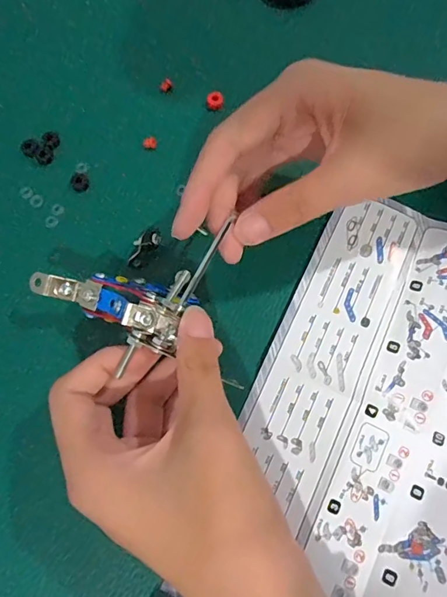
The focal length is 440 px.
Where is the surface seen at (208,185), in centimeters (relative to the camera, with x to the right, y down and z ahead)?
(-0.6, -4.7, 18.4)

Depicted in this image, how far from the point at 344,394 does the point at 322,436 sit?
0.076 feet

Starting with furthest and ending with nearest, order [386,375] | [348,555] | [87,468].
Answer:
[386,375] > [348,555] > [87,468]

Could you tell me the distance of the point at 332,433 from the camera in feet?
0.710

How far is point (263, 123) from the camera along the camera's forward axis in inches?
7.20

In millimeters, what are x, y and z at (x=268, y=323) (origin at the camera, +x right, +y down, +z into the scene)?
(24, 14, 241)

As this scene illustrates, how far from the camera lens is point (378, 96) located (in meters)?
0.180

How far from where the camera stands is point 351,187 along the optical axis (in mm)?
183

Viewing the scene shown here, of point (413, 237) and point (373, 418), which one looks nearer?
point (373, 418)

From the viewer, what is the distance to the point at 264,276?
0.809 feet

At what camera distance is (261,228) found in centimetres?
19.7

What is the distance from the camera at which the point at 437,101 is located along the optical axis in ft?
0.607

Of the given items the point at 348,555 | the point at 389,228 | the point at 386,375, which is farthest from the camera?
the point at 389,228

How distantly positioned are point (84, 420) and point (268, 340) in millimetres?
103

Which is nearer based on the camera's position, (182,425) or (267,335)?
(182,425)

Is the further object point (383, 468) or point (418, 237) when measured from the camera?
point (418, 237)

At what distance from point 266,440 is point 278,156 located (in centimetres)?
14.2

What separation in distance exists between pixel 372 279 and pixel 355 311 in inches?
0.82

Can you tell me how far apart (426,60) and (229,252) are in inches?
18.71

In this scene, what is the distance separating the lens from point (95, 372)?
0.620 feet

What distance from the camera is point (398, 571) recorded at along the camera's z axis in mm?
201

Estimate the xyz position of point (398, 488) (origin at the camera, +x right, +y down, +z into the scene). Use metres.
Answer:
(0.084, 0.091, 0.212)

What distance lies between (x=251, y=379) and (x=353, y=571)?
9.7cm
